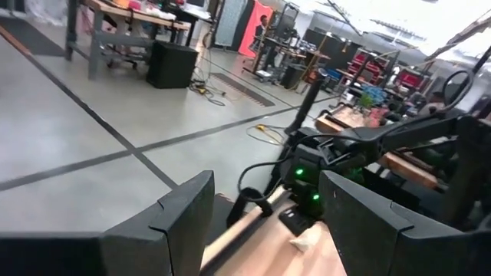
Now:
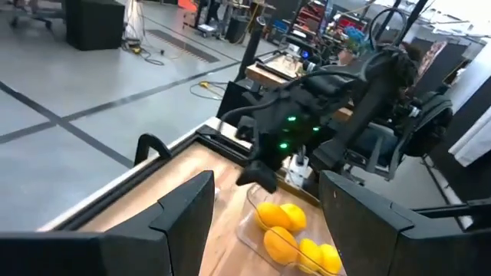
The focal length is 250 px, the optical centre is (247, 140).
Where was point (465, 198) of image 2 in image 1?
out of view
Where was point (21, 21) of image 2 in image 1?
[115, 62]
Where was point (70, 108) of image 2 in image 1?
[143, 140]
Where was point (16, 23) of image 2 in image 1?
[111, 64]
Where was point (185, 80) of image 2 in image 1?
[243, 122]
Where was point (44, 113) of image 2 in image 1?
[123, 142]
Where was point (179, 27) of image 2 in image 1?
[238, 71]
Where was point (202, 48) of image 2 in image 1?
[259, 92]
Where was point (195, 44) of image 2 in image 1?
[253, 88]
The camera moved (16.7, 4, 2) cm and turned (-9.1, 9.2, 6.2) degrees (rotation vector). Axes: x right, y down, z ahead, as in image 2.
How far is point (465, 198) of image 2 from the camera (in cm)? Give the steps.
Match in image 1: out of view, so can't triangulate
Depth by eye ≈ 281.4 cm
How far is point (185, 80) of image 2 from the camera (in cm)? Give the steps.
Match in image 1: (243, 122)
Lens distortion: small
Without the rotation = (243, 122) rotated by (9.1, -9.2, -6.2) degrees = (198, 83)
Disparity in x = 198 − 185 = 13 px
Pixels from centre = 198 − 247 = -49 px
Depth = (focal length × move right − pixels from centre × move ahead) ÷ disparity = (250 × 16.7 − (-49) × 2) ÷ 13 = (4175 − (-98)) ÷ 13 = 4273 ÷ 13 = 328.7 cm
